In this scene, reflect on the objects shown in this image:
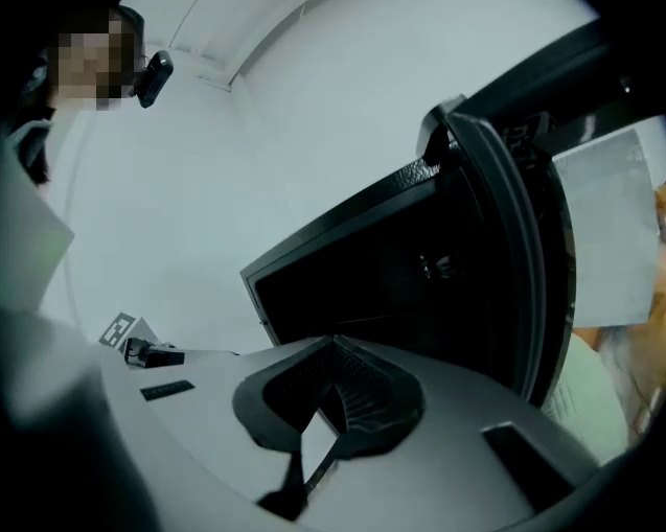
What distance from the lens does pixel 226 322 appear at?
49.3 cm

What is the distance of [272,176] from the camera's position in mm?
788

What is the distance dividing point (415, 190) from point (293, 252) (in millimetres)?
147

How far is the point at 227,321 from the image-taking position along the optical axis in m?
0.496

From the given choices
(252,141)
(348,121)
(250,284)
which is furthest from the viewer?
(252,141)

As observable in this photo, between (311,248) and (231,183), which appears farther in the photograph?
(231,183)

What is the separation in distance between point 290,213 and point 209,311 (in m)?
0.582

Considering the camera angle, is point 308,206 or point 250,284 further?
point 308,206

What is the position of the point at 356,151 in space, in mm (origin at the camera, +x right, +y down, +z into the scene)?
(91, -455, 539)

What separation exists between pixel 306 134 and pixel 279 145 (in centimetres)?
19.1

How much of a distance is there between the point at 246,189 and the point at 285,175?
0.235 metres

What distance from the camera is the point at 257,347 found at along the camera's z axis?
54.2 centimetres

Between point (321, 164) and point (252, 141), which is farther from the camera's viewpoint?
point (252, 141)

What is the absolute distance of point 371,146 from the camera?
19.91 inches

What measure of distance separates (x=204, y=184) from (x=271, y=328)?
75.7 cm

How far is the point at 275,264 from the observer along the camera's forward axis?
0.705ft

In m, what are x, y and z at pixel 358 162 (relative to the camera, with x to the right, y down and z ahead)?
(0.098, -0.407, 0.550)

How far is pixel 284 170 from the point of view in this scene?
73.6cm

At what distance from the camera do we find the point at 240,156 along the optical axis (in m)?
0.781

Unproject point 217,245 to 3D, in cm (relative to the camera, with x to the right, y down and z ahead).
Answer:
(-46.8, -8.3, 55.9)

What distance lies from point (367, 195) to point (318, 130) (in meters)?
0.728

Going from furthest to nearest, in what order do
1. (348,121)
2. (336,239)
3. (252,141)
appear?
(252,141), (348,121), (336,239)

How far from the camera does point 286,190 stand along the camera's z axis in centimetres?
76.3
